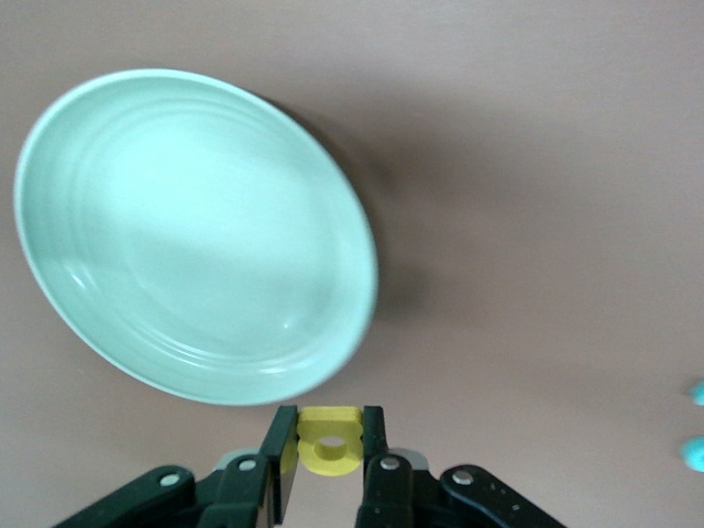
What would you say the width of the glossy mint plate at pixel [196, 237] is in cm? Reply in plain English.
=> That'd be about 19.5 cm.
